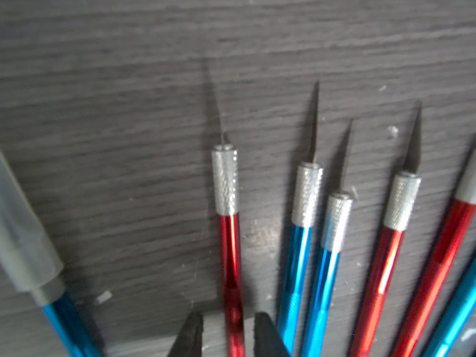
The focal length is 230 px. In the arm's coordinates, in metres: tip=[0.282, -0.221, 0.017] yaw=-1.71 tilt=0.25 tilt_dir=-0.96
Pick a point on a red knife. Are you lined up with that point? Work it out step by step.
Red knife: at (232, 285)
Going straight down, the gripper lands at: (224, 328)
Offset right in the image ≈ 0.002 m
Offset up in the image ≈ 0.022 m
Image right, in the arm's axes = (cos(yaw), sin(yaw)) = (cos(-1.71), sin(-1.71)) = (-0.139, -0.990)
Image up, in the arm's axes = (-sin(yaw), cos(yaw)) = (0.990, -0.139)
Move = offset right · image right + offset up · image up = 0.002 · (-0.139, -0.990) + 0.022 · (0.990, -0.139) = (0.022, -0.005) m
Goal = tip + move = (0.282, -0.221) + (0.022, -0.005) = (0.304, -0.226) m
Length of the move = √(0.022² + (-0.005)²) = 0.023 m
Lined up (within 0.02 m)? 0.023 ≥ 0.02, so no
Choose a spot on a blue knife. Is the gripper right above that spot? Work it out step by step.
Blue knife: at (80, 342)
Going straight down, the gripper lands at: (224, 328)
Offset right in the image ≈ -0.051 m
Offset up in the image ≈ 0.006 m (measured parallel to the ground, though from here the point appears below the landing spot)
Image right, in the arm's axes = (cos(yaw), sin(yaw)) = (cos(-1.71), sin(-1.71)) = (-0.139, -0.990)
Image up, in the arm's axes = (-sin(yaw), cos(yaw)) = (0.990, -0.139)
Move = offset right · image right + offset up · image up = -0.051 · (-0.139, -0.990) + 0.006 · (0.990, -0.139) = (0.013, 0.050) m
Goal = tip + move = (0.282, -0.221) + (0.013, 0.050) = (0.295, -0.171) m
Length of the move = √(0.013² + 0.050²) = 0.052 m
Lined up (within 0.02 m)? 0.052 ≥ 0.02, so no
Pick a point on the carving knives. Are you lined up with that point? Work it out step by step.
Carving knives: at (386, 271)
Going straight down, the gripper lands at: (224, 328)
Offset right in the image ≈ 0.067 m
Offset up in the image ≈ 0.020 m
Image right, in the arm's axes = (cos(yaw), sin(yaw)) = (cos(-1.71), sin(-1.71)) = (-0.139, -0.990)
Image up, in the arm's axes = (-sin(yaw), cos(yaw)) = (0.990, -0.139)
Move = offset right · image right + offset up · image up = 0.067 · (-0.139, -0.990) + 0.020 · (0.990, -0.139) = (0.010, -0.069) m
Goal = tip + move = (0.282, -0.221) + (0.010, -0.069) = (0.292, -0.290) m
Length of the move = √(0.010² + (-0.069)²) = 0.070 m
Lined up (within 0.02 m)? 0.070 ≥ 0.02, so no
